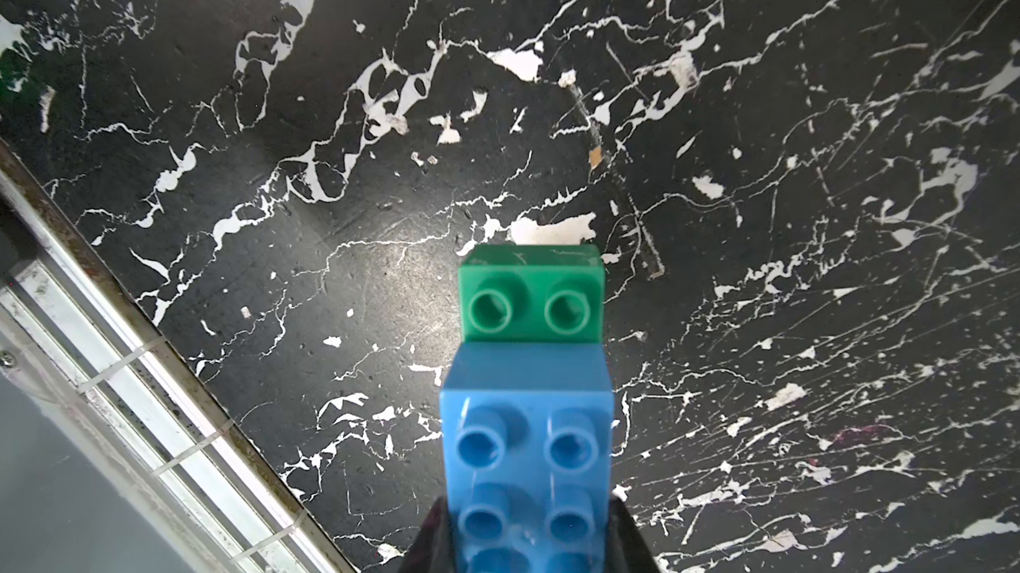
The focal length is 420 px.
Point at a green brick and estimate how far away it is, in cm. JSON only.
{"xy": [533, 290], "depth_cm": 8.7}
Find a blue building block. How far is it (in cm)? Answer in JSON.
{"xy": [524, 396], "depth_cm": 7.5}
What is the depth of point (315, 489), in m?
0.26
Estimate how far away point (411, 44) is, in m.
0.18
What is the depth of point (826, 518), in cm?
23.8
